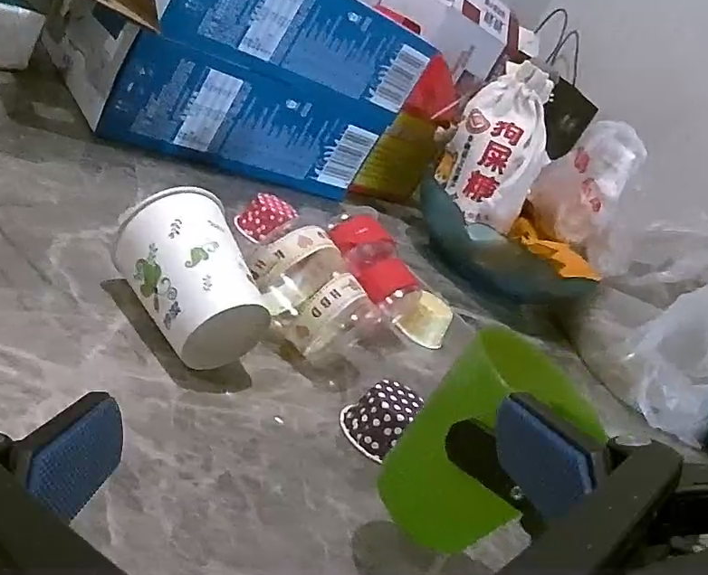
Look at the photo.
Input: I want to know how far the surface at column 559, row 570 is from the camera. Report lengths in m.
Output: 0.068m
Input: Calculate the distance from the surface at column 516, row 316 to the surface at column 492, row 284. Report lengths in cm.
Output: 4.8cm
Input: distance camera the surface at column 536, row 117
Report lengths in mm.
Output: 698mm
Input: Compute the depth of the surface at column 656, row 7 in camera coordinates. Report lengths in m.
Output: 1.019m
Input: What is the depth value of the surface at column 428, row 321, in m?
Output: 0.523m
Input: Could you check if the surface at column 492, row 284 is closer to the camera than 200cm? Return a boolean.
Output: true
